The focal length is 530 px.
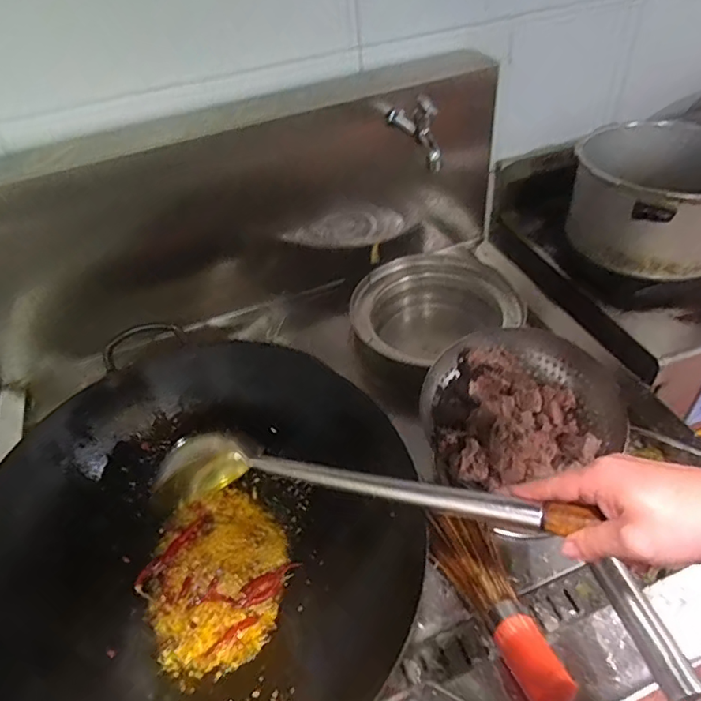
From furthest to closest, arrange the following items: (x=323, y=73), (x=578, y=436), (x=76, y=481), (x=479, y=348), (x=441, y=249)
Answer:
(x=441, y=249)
(x=323, y=73)
(x=479, y=348)
(x=578, y=436)
(x=76, y=481)

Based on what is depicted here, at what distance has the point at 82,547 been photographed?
0.58 m

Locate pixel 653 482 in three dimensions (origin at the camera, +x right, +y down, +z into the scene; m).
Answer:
(0.200, 0.087, 0.351)

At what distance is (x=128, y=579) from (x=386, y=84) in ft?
2.83

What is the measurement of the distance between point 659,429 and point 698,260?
0.37 metres

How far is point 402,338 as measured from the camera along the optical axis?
3.504ft

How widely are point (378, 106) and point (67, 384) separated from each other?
30.44 inches

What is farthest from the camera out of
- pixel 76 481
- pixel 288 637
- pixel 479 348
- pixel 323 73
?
pixel 323 73

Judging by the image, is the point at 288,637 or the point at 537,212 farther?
the point at 537,212

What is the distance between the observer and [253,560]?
1.998 ft

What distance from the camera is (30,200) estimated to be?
82.0 cm

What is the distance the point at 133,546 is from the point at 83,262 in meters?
0.52

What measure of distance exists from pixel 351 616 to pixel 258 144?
2.430ft

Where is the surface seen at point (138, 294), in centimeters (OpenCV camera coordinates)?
(-38.7, -10.3, 97.0)

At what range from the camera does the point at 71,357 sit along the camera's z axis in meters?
0.99

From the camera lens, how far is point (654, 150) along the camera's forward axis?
1138 mm

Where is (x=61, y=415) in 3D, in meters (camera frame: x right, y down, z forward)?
(-0.330, 0.075, 0.608)

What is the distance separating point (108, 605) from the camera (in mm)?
569

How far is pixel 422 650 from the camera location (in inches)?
25.22

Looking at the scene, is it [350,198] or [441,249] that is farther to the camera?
[441,249]

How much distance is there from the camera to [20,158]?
88.8cm

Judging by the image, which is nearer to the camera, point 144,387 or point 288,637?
point 288,637

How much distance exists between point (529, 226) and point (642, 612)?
0.94 meters
